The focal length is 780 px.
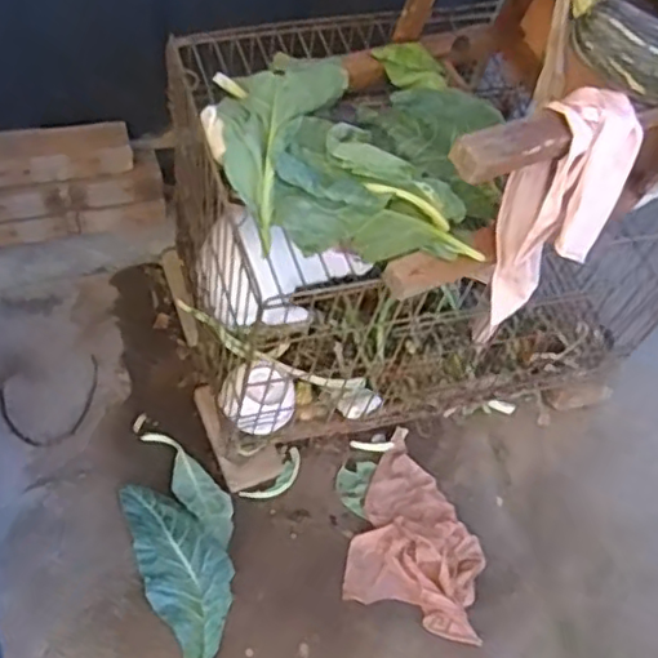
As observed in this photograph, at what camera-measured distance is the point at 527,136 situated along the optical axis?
0.73m

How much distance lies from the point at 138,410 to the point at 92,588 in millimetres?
303

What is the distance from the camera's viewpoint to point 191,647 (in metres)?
1.17

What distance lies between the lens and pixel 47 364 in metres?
1.38

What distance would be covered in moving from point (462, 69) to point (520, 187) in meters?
0.30

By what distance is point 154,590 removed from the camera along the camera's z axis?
1.20m

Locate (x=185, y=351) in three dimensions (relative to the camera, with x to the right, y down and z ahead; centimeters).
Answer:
(-26.0, 4.1, 140.9)

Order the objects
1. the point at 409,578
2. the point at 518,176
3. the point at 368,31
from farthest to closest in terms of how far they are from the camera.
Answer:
the point at 409,578
the point at 368,31
the point at 518,176

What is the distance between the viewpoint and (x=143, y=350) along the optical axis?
139.9 cm

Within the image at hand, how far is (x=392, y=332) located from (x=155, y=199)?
485 millimetres

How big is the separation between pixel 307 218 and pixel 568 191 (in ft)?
1.06

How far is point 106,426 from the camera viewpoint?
4.407ft

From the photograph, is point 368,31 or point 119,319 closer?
point 368,31

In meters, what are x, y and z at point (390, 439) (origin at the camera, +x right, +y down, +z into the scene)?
(0.108, 0.194, 1.378)

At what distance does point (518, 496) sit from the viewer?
132.2cm

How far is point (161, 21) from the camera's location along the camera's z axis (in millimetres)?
1231

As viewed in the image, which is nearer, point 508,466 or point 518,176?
point 518,176

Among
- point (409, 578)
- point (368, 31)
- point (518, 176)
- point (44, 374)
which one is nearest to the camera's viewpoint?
point (518, 176)

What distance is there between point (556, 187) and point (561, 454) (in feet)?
2.26

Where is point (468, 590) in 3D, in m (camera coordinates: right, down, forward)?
(0.222, 0.415, 1.251)

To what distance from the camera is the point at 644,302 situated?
127.7 cm

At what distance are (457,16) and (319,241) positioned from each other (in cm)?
45.7
